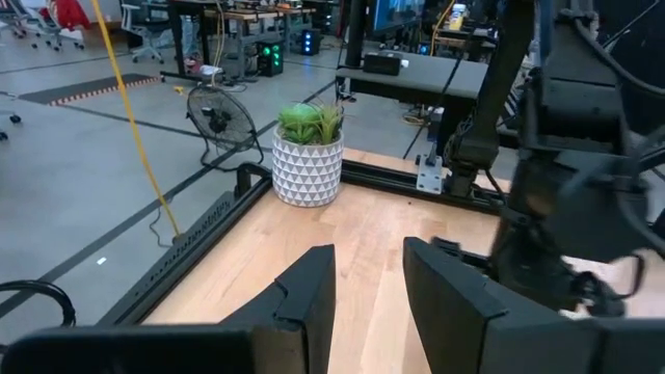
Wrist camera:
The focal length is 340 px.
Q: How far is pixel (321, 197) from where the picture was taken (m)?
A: around 0.628m
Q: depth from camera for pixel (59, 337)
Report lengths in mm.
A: around 35mm
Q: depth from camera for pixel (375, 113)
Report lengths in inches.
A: around 145.5in
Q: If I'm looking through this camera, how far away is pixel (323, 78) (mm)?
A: around 4901mm
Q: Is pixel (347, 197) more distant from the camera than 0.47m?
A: yes
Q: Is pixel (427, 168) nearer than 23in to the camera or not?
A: no
